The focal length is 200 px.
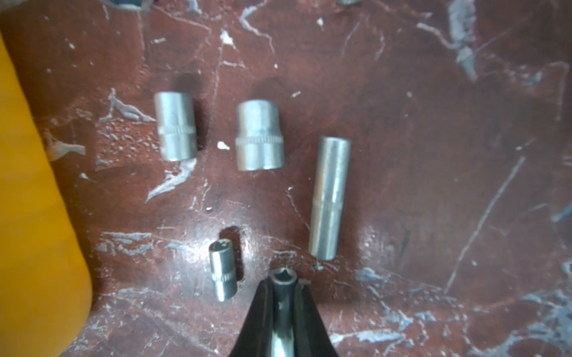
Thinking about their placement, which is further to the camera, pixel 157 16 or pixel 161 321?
pixel 161 321

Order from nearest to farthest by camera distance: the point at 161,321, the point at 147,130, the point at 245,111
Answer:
the point at 245,111, the point at 147,130, the point at 161,321

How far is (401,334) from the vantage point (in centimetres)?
9.8

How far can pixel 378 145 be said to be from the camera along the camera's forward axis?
82mm

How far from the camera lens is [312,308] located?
0.075 metres

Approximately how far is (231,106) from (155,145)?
4.1 centimetres

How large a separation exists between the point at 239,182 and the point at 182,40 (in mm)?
60

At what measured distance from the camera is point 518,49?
2.79 inches

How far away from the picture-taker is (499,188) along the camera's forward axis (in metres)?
0.080

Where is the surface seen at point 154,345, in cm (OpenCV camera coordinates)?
(-7.5, 9.4, 11.9)

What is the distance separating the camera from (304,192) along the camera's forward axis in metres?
0.090

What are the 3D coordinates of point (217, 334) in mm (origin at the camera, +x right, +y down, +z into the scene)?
(-36, 82, 112)

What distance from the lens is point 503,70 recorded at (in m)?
0.073

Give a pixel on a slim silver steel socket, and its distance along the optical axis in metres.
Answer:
(282, 275), 0.089 metres

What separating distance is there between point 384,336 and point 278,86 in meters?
0.122

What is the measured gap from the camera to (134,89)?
90 millimetres

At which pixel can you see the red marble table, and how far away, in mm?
[433, 154], 81 mm

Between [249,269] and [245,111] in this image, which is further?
[249,269]

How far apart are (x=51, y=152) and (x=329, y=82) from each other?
139 mm
